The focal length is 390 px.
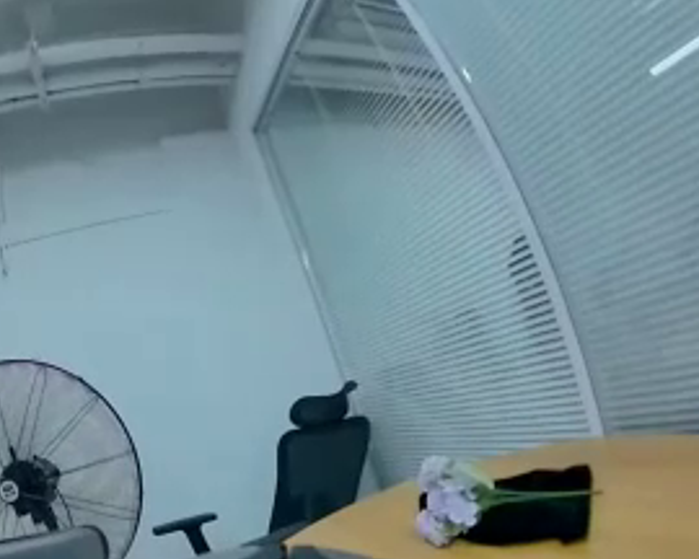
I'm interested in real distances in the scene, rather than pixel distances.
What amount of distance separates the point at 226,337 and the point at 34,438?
0.961 meters

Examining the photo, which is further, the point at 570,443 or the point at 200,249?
the point at 200,249

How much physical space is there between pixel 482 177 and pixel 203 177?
1.596 m

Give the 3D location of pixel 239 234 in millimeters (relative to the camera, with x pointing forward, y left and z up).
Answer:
(2001, 573, 249)

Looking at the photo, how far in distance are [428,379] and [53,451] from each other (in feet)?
4.164

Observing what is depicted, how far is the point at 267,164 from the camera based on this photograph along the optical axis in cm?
199.3

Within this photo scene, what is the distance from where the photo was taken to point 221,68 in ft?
6.502

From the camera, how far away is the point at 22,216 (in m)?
1.573

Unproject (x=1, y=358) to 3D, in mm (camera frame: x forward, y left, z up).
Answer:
(1303, 1554, -300)

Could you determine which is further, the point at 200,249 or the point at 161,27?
the point at 161,27

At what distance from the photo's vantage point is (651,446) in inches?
24.93

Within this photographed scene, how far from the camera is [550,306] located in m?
0.879

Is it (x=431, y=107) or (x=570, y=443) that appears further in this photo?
(x=431, y=107)

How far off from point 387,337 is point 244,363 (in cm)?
72.3

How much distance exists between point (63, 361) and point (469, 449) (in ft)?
5.599

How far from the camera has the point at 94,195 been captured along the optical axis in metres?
1.777

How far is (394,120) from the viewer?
1212mm

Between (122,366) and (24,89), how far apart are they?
1429mm

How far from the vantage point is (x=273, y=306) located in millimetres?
1909

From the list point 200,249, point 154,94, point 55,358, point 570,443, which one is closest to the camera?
point 570,443

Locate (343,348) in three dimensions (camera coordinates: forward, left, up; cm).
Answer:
(173.2, 2.6, -30.8)

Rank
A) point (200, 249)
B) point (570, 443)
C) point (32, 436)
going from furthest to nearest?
point (200, 249), point (32, 436), point (570, 443)

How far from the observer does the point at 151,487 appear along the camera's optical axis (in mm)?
1376
